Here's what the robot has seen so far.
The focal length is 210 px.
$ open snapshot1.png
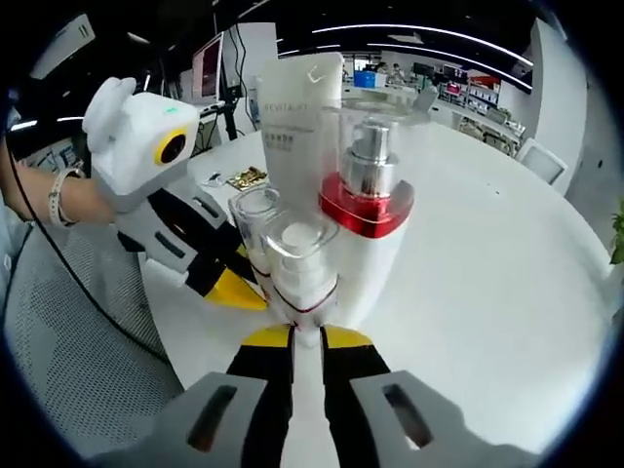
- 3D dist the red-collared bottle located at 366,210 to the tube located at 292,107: 6.0 cm
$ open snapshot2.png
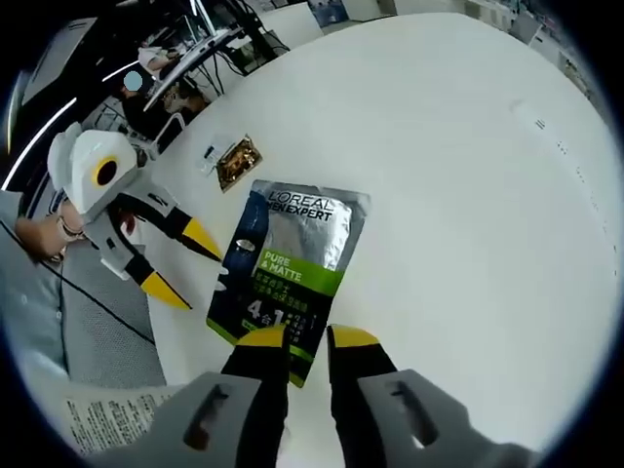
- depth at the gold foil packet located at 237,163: 23.6 cm
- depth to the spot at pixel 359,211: 15.5 cm
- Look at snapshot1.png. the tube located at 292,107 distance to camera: 8.6 cm
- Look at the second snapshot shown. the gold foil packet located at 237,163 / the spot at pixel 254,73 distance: 29.2 cm
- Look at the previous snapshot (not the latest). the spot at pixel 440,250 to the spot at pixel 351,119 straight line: 21.9 cm
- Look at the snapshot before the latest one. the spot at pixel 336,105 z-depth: 7.4 cm
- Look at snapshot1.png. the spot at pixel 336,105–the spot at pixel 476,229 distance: 29.6 cm
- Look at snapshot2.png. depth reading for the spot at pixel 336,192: 16.8 cm
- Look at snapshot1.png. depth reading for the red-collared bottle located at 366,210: 7.6 cm
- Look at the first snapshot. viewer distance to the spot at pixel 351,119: 6.7 cm
